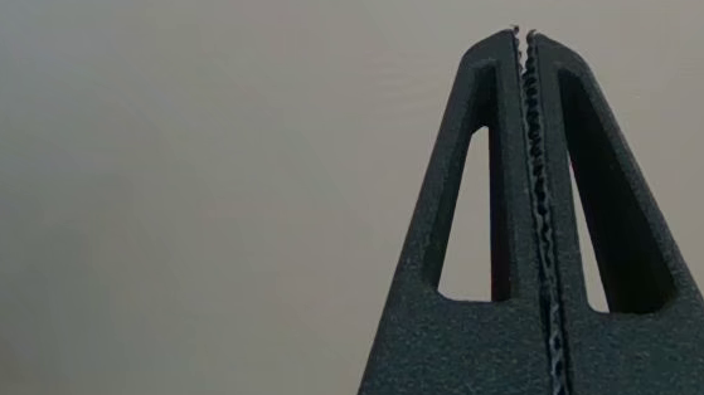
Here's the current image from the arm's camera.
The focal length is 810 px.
Of the spot at pixel <281, 308> and the spot at pixel <124, 165>, the one nearer the lens is the spot at pixel <124, 165>.
Of the spot at pixel <159, 8> and the spot at pixel <277, 240>, the one nearer the lens is the spot at pixel <159, 8>.
Along the camera's viewing axis, the spot at pixel <306, 178> is fifty-seven centimetres out.
The distance from the spot at pixel <159, 8> to the spot at pixel <161, 49> is three centimetres.
Along the camera's viewing axis, the spot at pixel <161, 49> is fifty-one centimetres out.
Seen from the camera, the spot at pixel <301, 198> lies at a depth of fifty-nine centimetres.
